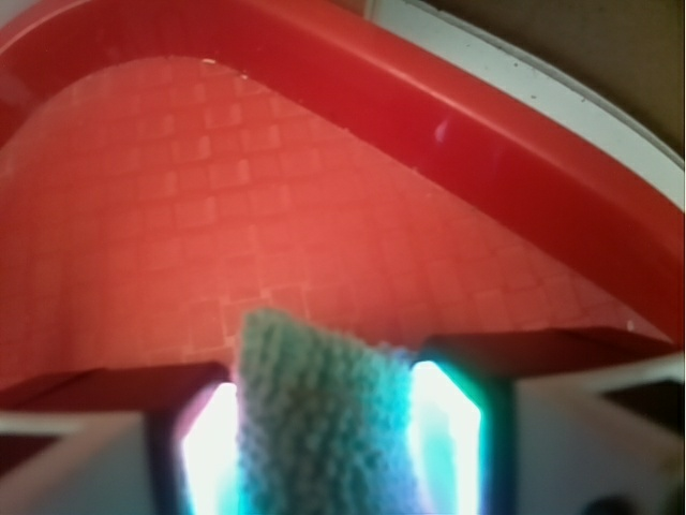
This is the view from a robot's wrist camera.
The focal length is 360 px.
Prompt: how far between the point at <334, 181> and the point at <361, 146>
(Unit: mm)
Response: approx 11 millimeters

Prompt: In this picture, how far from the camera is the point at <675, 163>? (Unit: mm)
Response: It's about 95 millimeters away.

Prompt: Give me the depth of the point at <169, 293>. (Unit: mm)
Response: It's about 72 millimeters away.

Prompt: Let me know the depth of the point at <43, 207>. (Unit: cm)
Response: Close to 7.6 centimeters.

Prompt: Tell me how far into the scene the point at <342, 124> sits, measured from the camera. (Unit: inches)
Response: Approximately 3.3 inches.

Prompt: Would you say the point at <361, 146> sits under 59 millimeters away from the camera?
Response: no

